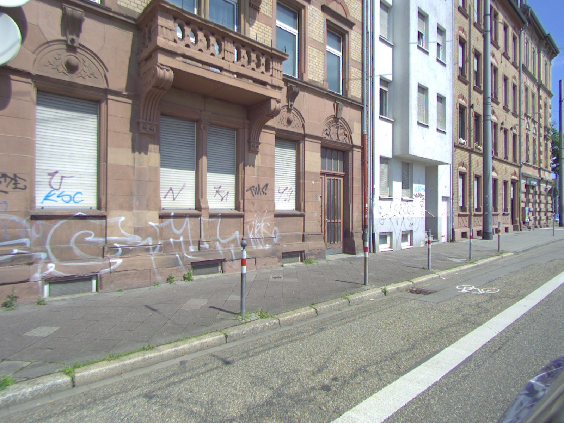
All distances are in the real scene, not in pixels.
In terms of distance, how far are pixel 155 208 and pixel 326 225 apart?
723cm

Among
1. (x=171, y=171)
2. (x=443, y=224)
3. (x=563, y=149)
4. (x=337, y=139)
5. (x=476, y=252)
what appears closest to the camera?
(x=171, y=171)

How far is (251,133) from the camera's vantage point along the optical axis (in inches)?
329

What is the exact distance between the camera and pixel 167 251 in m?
6.95

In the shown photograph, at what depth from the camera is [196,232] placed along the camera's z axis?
746 centimetres

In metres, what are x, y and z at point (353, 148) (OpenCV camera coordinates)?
(2.29, -1.96, 11.55)

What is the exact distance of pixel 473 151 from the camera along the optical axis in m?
19.2

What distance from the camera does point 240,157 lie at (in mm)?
8361

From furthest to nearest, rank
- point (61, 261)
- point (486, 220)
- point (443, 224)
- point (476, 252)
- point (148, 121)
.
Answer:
point (486, 220)
point (443, 224)
point (476, 252)
point (148, 121)
point (61, 261)

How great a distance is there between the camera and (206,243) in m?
7.53

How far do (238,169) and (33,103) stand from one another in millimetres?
4288

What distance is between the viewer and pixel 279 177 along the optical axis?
9536 millimetres

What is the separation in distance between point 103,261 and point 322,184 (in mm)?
6798

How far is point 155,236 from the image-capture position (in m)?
6.75

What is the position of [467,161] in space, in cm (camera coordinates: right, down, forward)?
(939, -247, 1845)

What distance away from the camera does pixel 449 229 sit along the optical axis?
17226 millimetres

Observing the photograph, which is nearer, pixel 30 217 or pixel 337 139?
pixel 30 217

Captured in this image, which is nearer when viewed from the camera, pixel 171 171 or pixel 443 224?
pixel 171 171

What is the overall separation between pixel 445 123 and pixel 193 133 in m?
11.8

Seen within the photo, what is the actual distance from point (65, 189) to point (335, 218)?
25.5ft

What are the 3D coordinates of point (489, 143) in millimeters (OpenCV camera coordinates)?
(10440, -3328, 18411)

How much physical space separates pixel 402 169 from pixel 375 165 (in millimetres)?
2176

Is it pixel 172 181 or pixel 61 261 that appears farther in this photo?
pixel 172 181
